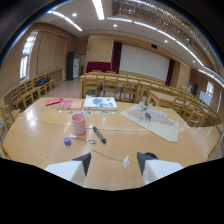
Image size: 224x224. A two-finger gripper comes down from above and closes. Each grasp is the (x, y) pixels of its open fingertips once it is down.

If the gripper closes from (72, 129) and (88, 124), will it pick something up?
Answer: No

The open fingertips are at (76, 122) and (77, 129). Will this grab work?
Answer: Yes

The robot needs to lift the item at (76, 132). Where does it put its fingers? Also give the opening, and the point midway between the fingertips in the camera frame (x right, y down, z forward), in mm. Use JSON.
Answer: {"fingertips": [[71, 125], [86, 124]], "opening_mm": 83, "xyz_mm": [-174, 64, 432]}

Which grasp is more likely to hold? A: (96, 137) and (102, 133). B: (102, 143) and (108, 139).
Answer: A

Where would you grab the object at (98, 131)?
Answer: [[95, 136], [102, 133]]

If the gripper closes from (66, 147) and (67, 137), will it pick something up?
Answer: Yes

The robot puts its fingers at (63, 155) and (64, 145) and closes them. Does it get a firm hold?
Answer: No

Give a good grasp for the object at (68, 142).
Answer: [[63, 142], [72, 142]]

